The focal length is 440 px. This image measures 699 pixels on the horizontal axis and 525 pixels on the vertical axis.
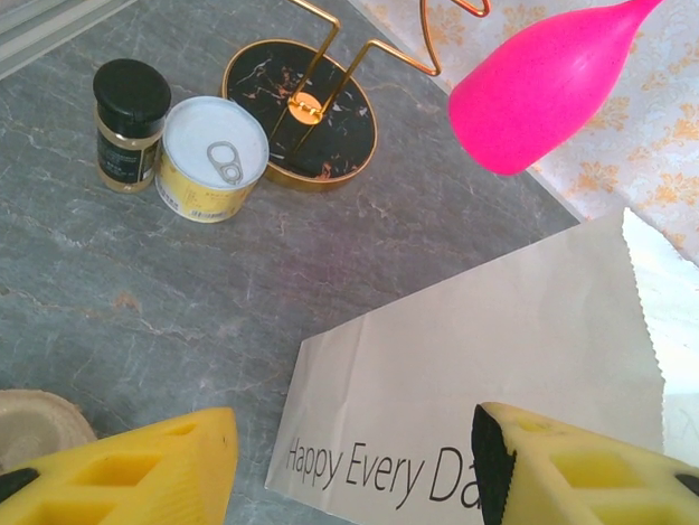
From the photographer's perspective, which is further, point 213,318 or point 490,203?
point 490,203

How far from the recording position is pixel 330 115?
1.397 feet

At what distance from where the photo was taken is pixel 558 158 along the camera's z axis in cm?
59.7

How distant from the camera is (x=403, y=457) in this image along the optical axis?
0.615ft

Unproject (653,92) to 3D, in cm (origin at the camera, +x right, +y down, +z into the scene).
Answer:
(34.0, -19.0, 48.9)

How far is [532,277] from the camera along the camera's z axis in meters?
0.162

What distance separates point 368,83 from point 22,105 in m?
0.327

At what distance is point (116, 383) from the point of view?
29.1 cm

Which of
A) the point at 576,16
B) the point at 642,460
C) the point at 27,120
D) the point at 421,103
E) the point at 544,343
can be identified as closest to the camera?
the point at 642,460

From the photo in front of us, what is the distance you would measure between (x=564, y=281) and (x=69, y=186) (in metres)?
0.328

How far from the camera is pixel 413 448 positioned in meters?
0.185

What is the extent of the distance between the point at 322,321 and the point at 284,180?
5.06 inches

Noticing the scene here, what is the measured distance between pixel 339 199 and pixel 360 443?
9.99 inches

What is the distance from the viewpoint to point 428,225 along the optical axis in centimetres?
46.8

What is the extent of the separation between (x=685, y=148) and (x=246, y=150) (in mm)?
512

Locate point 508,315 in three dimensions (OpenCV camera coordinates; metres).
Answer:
(0.060, 0.020, 0.167)

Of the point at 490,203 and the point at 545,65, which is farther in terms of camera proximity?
the point at 490,203

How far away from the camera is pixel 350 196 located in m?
0.431

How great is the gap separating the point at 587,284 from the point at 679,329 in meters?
0.122

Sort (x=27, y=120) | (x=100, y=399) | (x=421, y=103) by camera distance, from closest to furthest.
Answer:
1. (x=100, y=399)
2. (x=27, y=120)
3. (x=421, y=103)

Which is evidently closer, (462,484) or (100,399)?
(462,484)

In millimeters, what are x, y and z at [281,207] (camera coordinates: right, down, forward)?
(-61, -49, 391)

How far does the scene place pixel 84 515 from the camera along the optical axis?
5.9 centimetres
